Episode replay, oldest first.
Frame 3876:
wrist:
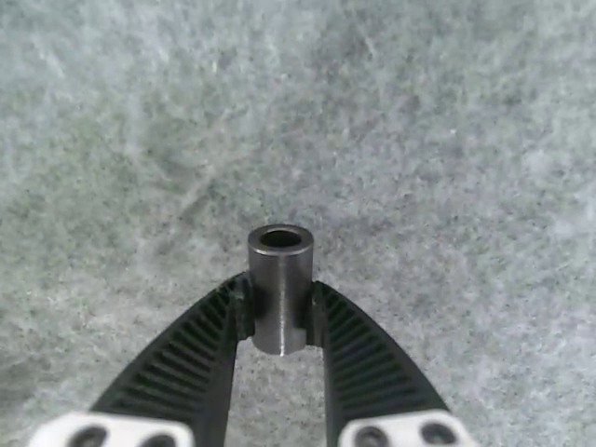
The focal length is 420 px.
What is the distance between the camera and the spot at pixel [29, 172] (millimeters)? 132
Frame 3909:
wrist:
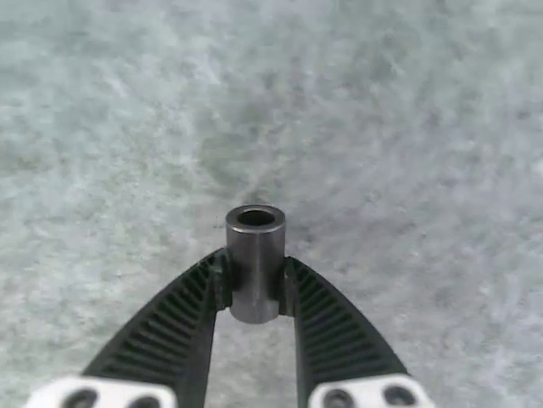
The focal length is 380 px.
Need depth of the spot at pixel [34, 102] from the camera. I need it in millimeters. 133
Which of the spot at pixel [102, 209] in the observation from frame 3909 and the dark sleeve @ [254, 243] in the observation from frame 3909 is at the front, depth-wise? dark sleeve @ [254, 243] in the observation from frame 3909
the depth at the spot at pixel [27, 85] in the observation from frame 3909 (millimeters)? 132
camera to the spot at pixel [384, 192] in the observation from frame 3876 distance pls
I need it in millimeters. 133
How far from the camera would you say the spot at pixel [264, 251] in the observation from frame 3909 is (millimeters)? 114
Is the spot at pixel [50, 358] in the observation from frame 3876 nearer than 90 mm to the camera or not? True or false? false
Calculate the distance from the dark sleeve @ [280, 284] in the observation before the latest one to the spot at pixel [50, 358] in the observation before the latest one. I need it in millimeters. 91
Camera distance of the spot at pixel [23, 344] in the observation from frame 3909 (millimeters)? 148
